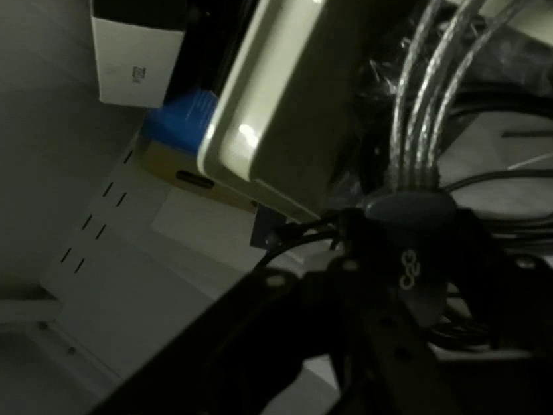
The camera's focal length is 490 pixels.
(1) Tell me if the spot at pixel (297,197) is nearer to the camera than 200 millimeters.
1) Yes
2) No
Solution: 2)
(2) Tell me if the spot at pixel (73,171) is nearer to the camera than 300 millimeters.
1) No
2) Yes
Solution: 1)
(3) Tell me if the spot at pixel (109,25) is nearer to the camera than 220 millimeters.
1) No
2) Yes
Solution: 1)
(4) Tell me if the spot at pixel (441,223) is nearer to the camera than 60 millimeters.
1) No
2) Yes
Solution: 1)
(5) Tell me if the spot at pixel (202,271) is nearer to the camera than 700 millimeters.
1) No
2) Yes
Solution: 2)
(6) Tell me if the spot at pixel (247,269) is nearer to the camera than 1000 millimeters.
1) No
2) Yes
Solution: 2)
